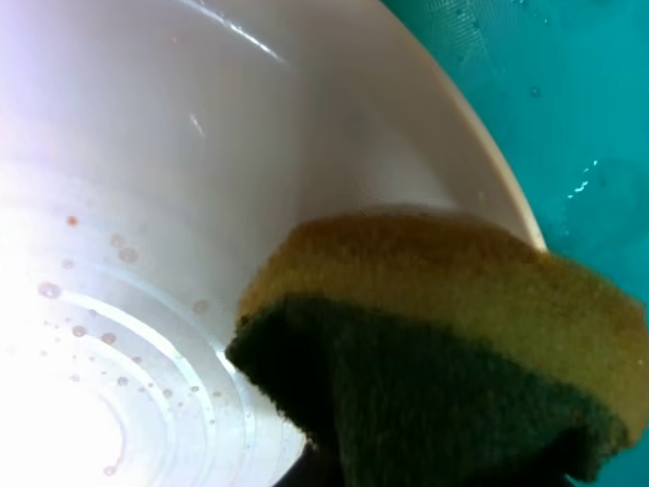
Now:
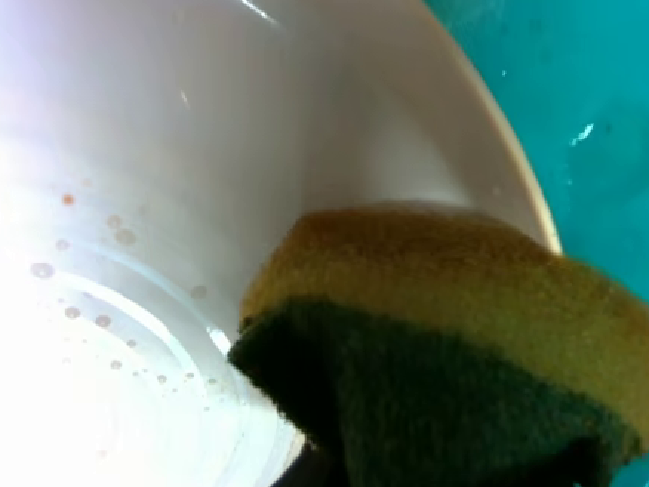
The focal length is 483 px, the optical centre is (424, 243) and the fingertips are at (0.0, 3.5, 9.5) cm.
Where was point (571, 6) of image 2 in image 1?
[567, 74]
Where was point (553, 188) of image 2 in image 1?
[552, 238]
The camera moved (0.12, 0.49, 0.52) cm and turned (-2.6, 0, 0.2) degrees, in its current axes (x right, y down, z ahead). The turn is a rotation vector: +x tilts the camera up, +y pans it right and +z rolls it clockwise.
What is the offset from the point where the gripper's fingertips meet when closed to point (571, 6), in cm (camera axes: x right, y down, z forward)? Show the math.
Match in image 1: (567, 74)
Lens distortion: small
With the camera's turn undone = (567, 74) rotated by (2.6, 0, -0.2) degrees = (569, 48)
Disparity in y = 48 - 6 = 42 px
Pixels from centre = 48 - 243 = -195 px
Depth = (focal length × move down - pixels from centre × move ahead) / disparity = (483 × 0.49 - (-195) × 0.52) / 42 = (236.67 - (-101.4)) / 42 = 338.07 / 42 = 8.0 cm
Right of the camera = (x - centre x) × depth / focal length = (571 - 424) × 8.0 / 483 = 2.4 cm
Down from the camera = (y - centre y) × depth / focal length = (6 - 243) × 8.0 / 483 = -3.9 cm
Offset = (right, down, depth) - fingertips = (2.4, -3.9, 8.0) - (0.0, 3.5, 9.5) = (2.4, -7.4, -1.5) cm
Would closing now pinch that exact spot? no
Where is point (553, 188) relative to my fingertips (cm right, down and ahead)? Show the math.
Match in image 1: (552, 238)
Lens distortion: small
With the camera's turn undone = (552, 238) rotated by (2.6, 0, -0.2) degrees = (552, 216)
Disparity in y = 216 - 188 = 28 px
Pixels from centre = 216 - 243 = -27 px
Depth = (focal length × move down - pixels from centre × move ahead) / disparity = (483 × 0.49 - (-27) × 0.52) / 28 = (236.67 - (-14.04)) / 28 = 250.71 / 28 = 9.0 cm
Right of the camera = (x - centre x) × depth / focal length = (553 - 424) × 9.0 / 483 = 2.4 cm
Down from the camera = (y - centre y) × depth / focal length = (188 - 243) × 9.0 / 483 = -1.0 cm
Offset = (right, down, depth) - fingertips = (2.4, -1.0, 9.0) - (0.0, 3.5, 9.5) = (2.4, -4.5, -0.5) cm
Would closing now pinch that exact spot? no
